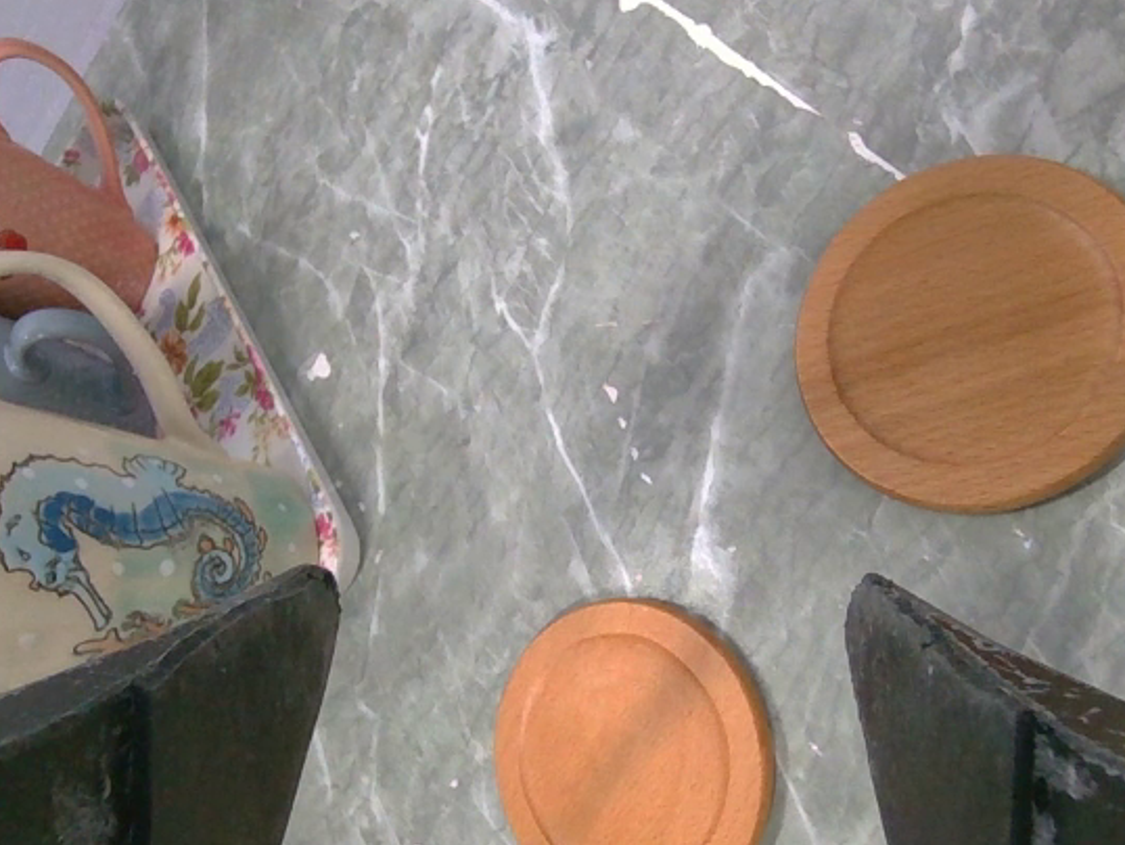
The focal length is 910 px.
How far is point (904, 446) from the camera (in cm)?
22.8
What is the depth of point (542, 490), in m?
0.29
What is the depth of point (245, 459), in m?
0.36
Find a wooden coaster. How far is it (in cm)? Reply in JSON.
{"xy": [985, 321], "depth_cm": 22.2}
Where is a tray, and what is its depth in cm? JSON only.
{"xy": [191, 314], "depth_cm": 39.6}
